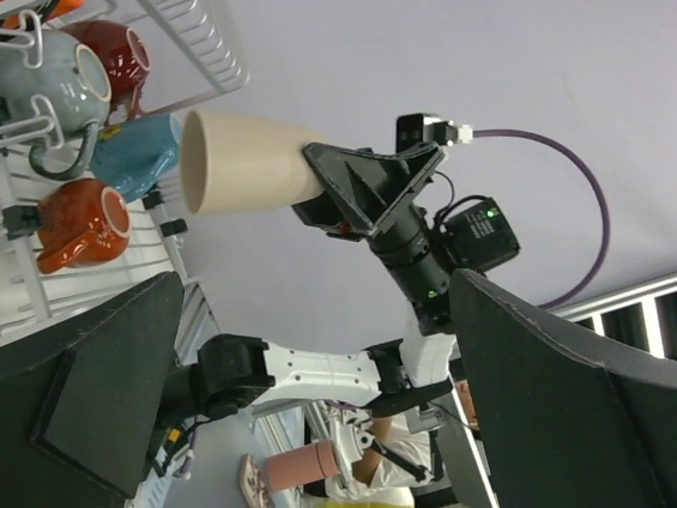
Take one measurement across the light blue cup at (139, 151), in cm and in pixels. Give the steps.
Physical span ≈ 8.3 cm
Endpoints: (115, 125), (162, 175)
Apparent span = sqrt((162 - 115)^2 + (175 - 125)^2) = 69 px
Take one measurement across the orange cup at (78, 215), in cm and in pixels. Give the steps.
Physical span ≈ 7.7 cm
Endpoints: (72, 182), (88, 265)
Apparent span = sqrt((88 - 72)^2 + (265 - 182)^2) = 85 px
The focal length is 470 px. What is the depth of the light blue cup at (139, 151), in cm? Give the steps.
Depth = focal length * physical span / apparent span = 470 * 8.3 / 69 = 56.5 cm
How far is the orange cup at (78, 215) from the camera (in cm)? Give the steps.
Depth = focal length * physical span / apparent span = 470 * 7.7 / 85 = 42.6 cm
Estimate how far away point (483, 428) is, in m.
0.12
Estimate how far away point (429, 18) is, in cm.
75.8
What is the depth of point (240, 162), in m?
0.33
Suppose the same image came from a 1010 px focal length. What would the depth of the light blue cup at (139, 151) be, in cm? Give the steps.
Depth = focal length * physical span / apparent span = 1010 * 8.3 / 69 = 121.5 cm
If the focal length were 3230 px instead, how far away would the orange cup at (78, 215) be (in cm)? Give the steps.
Depth = focal length * physical span / apparent span = 3230 * 7.7 / 85 = 292.6 cm
